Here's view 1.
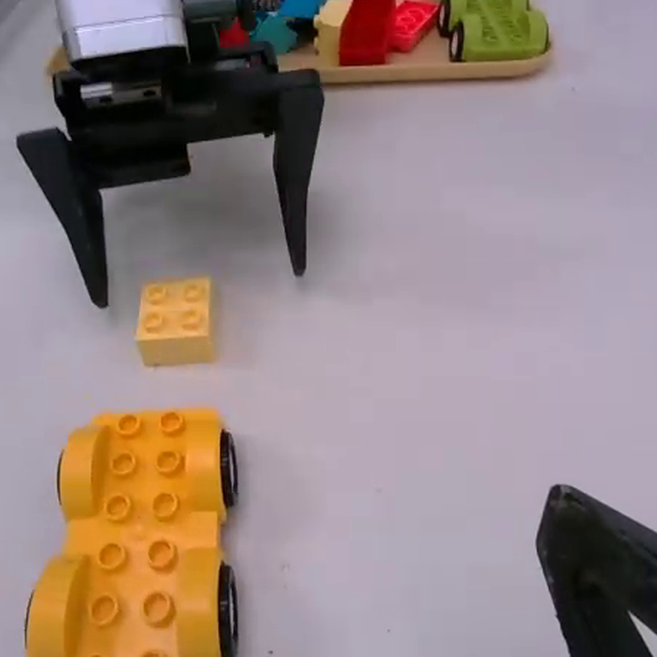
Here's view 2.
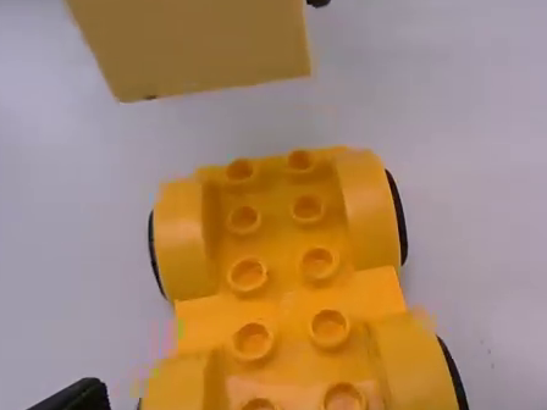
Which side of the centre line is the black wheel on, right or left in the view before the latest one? left
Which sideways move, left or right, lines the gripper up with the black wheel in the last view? right
